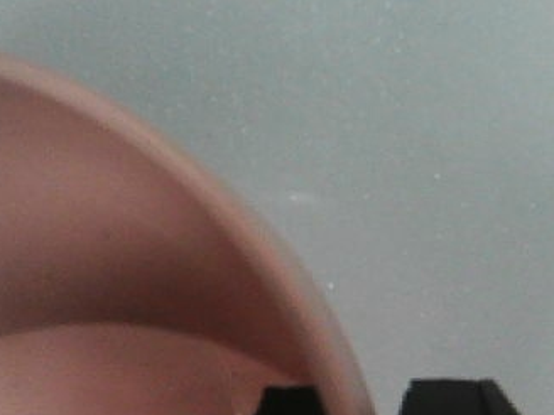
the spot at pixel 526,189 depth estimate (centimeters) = 20
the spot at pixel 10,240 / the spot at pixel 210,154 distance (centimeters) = 7
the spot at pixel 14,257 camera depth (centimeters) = 15
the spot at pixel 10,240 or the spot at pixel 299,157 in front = spot at pixel 10,240
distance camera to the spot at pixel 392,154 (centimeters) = 21
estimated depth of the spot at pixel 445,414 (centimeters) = 10
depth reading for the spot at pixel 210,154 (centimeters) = 21
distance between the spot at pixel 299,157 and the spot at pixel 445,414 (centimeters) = 11
